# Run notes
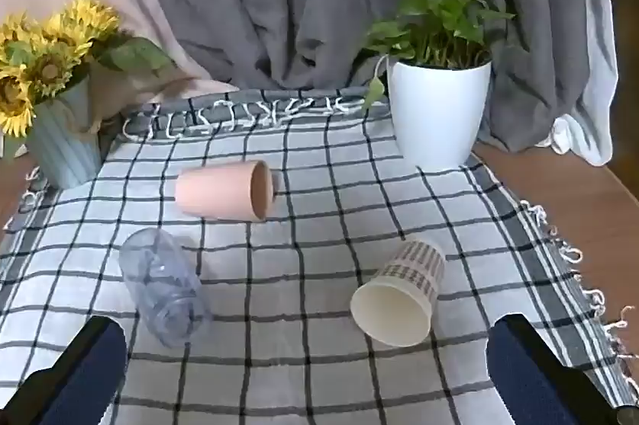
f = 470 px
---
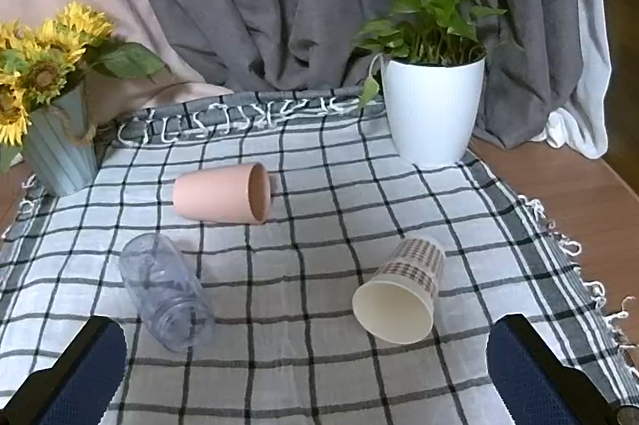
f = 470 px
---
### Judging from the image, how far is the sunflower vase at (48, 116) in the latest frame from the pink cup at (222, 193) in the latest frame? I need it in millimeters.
281

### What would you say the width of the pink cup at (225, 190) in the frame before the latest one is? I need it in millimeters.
67

